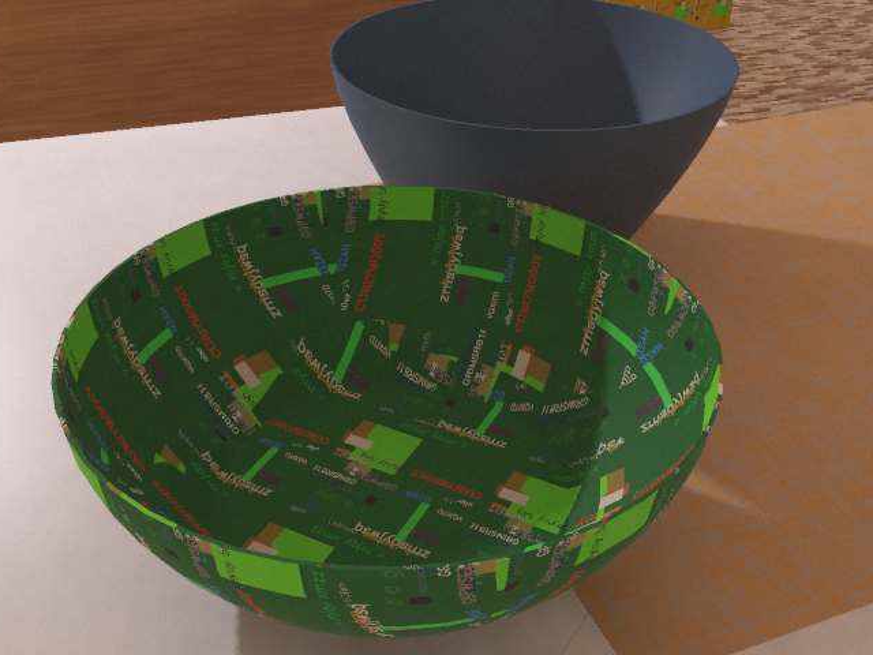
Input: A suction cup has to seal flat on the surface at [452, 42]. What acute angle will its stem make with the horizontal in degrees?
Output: 19
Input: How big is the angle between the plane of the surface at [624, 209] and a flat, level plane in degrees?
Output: 64
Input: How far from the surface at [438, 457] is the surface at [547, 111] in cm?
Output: 21.5
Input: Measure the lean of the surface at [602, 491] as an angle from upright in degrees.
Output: 42
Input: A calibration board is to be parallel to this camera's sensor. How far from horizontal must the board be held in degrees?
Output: 56
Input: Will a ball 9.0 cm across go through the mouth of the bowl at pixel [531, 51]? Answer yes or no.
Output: yes
